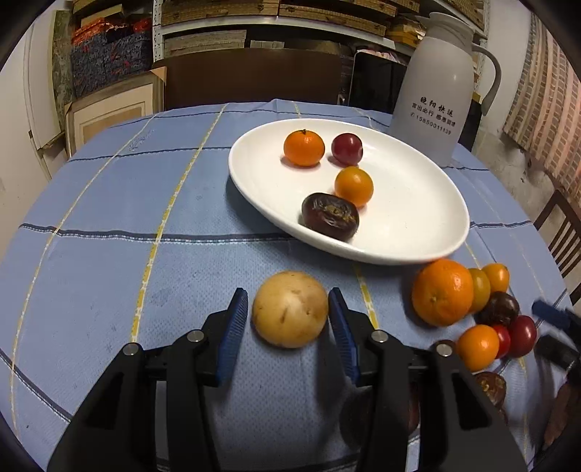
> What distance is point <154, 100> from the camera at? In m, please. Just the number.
0.729
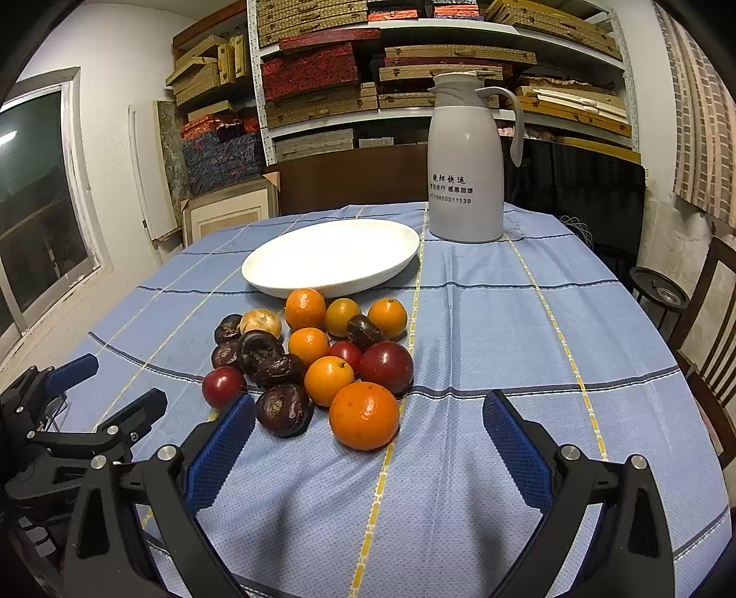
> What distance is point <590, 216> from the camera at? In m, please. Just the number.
1.044
